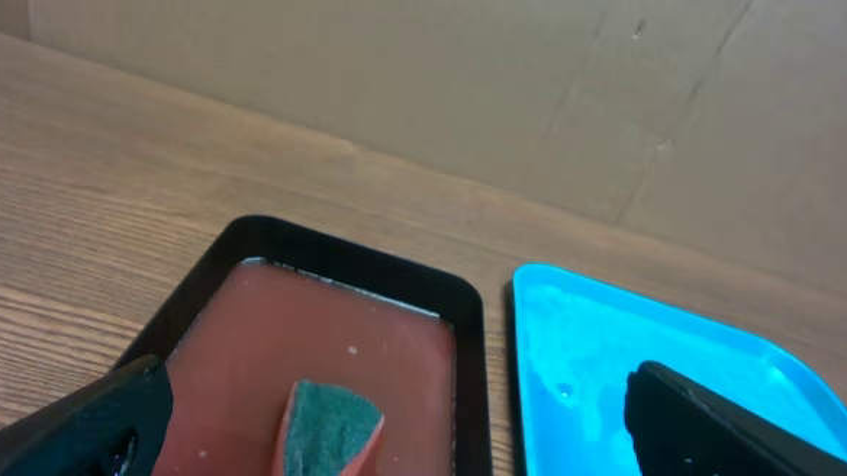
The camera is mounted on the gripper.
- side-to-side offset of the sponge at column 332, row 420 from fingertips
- 34mm left.
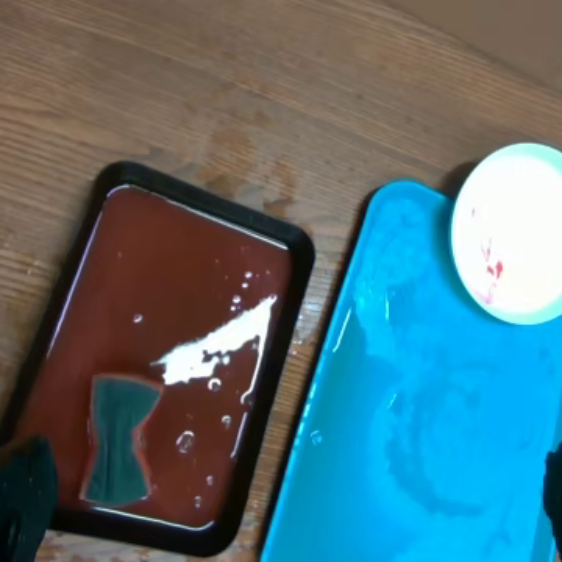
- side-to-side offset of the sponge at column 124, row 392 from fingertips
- 141mm left.
